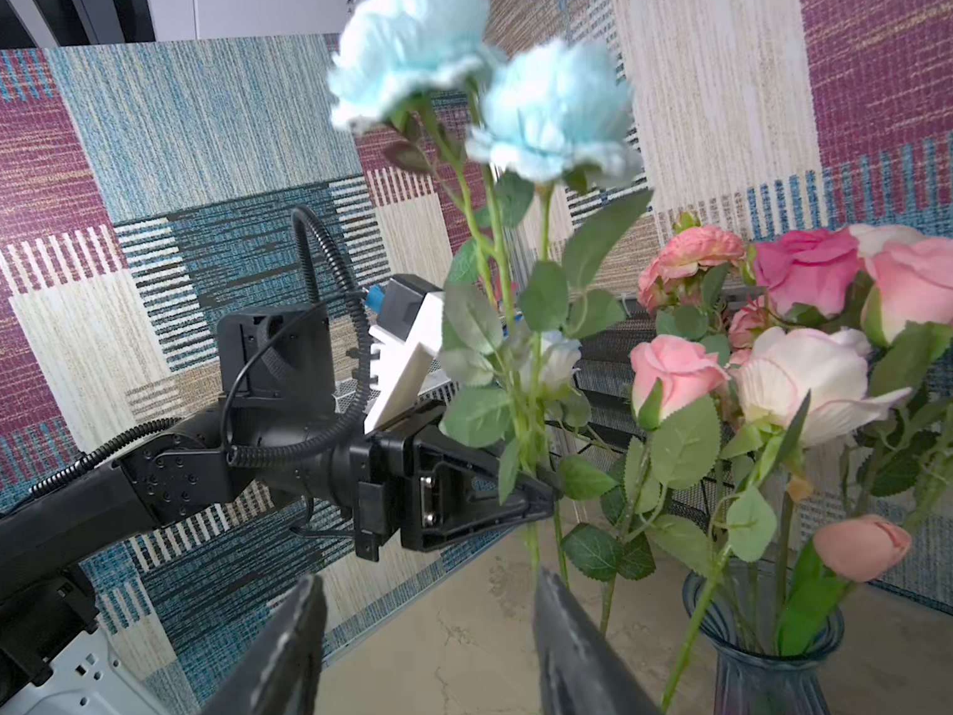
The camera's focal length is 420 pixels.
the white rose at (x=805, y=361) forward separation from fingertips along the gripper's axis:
13.3 centimetres
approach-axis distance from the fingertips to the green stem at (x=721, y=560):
9.8 centimetres
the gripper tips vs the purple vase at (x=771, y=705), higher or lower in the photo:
higher
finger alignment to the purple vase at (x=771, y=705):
right by 26.3 centimetres, down by 27.6 centimetres
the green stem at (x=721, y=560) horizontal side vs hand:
right
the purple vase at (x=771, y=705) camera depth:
32.1 centimetres
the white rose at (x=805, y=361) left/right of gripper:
right
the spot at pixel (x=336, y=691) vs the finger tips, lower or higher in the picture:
lower
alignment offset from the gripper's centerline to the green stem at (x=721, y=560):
right by 16.3 centimetres, down by 10.9 centimetres
